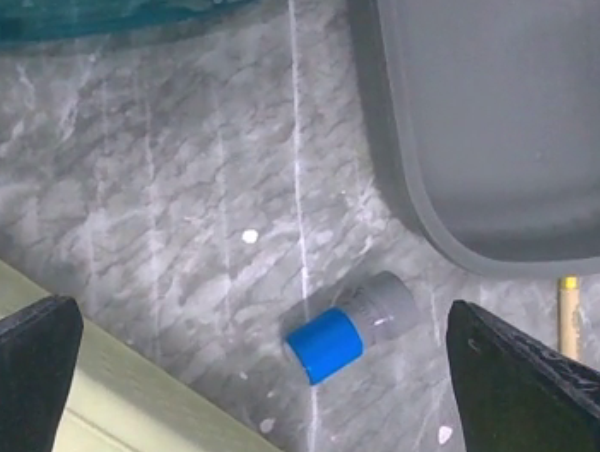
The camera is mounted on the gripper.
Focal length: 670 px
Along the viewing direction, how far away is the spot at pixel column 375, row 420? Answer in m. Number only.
0.358
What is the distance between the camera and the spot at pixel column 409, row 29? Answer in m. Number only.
0.363
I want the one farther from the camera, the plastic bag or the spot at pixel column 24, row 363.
not visible
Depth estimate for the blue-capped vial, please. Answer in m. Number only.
0.322
